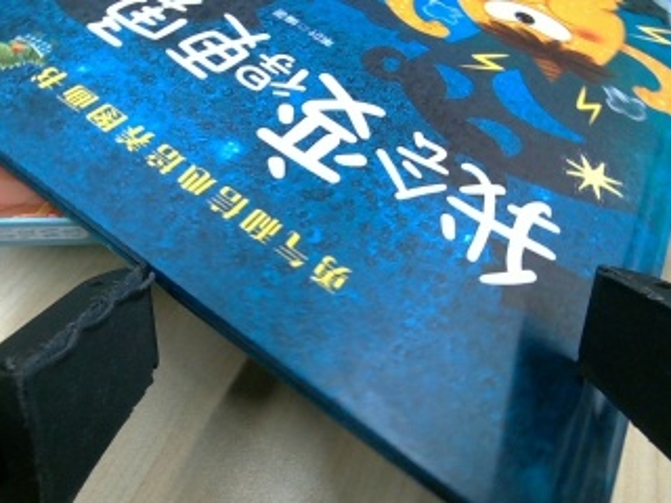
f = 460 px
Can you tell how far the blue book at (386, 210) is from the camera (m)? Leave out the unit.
0.100
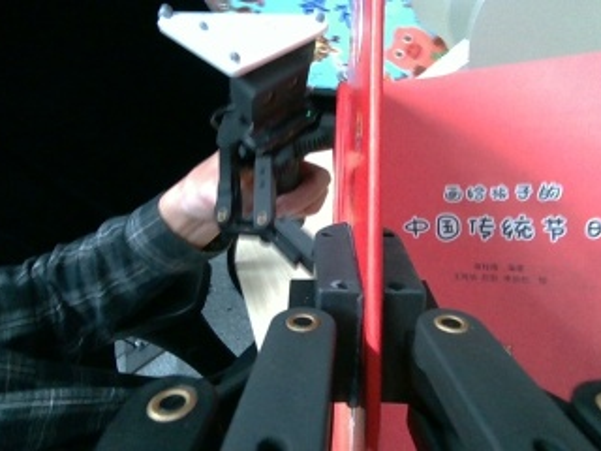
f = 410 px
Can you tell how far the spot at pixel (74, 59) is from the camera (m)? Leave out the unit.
1.042
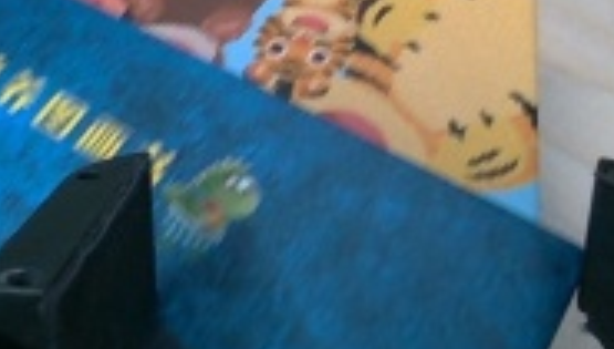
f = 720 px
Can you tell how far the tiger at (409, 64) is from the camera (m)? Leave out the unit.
0.132
